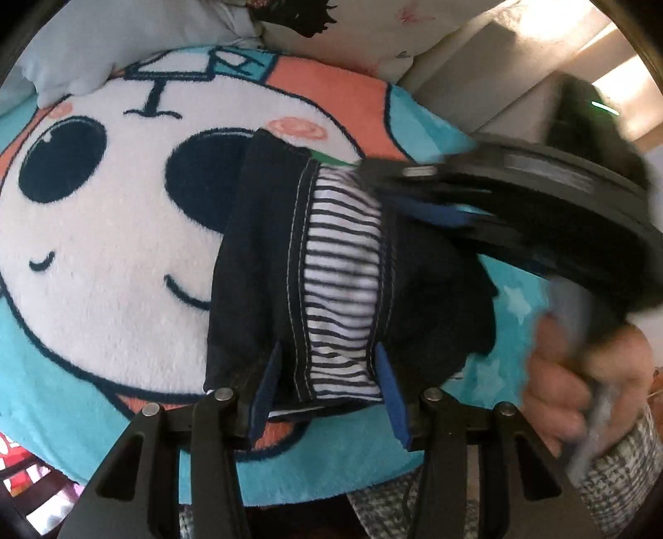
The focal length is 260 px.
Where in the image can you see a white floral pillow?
(360,25)

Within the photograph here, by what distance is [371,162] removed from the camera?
117mm

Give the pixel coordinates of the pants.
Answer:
(331, 273)

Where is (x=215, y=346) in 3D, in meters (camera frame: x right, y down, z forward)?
(-0.055, 0.033, 0.111)

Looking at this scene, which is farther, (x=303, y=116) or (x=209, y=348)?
(x=303, y=116)

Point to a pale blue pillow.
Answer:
[83,54]

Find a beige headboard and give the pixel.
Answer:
(505, 70)

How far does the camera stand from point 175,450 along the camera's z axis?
5.8 cm

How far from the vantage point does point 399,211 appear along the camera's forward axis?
128 millimetres

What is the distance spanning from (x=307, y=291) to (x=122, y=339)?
103 millimetres

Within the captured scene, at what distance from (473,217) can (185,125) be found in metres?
0.20

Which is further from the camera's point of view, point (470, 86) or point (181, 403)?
point (470, 86)

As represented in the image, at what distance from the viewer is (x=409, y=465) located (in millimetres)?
148

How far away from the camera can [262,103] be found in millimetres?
169

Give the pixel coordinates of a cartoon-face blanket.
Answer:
(108, 265)

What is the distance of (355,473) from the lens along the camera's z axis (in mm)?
130

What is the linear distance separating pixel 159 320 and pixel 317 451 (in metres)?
0.11

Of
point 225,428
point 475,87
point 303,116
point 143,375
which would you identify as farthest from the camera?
point 475,87

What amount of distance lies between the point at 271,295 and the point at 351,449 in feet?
0.35

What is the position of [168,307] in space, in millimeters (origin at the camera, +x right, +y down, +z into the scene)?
(-83, 15, 112)

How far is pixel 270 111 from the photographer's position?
170mm

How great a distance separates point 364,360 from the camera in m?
0.12
